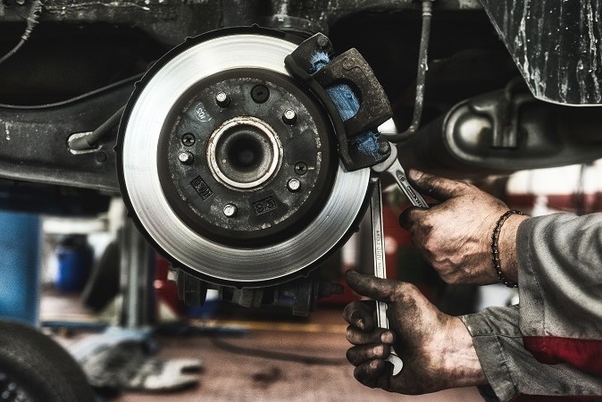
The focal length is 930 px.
Prompt: What is the longest measurement of the beaded bracelet located at (x=497, y=250)? [centimetres] Use a full sentence.
Response: The real-world length of the beaded bracelet located at (x=497, y=250) comes to approximately 8.1 cm.

Prompt: What's the hub center bore's width? [centimetres] Use a full sentence.
Response: Edge to edge, the hub center bore spans 8.0 cm.

Prompt: Give your best guess for how wide the brake rotor is. [centimetres] Use a full sentence.
Response: Measured across, the brake rotor comes to 27.9 cm.

